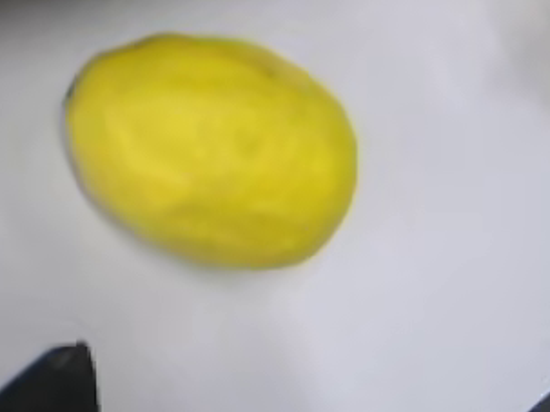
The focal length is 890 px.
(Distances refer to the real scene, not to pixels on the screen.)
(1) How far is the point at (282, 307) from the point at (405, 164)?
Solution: 6.9 cm
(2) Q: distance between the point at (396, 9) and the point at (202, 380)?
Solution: 14.5 cm
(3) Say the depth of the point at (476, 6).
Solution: 33.1 cm
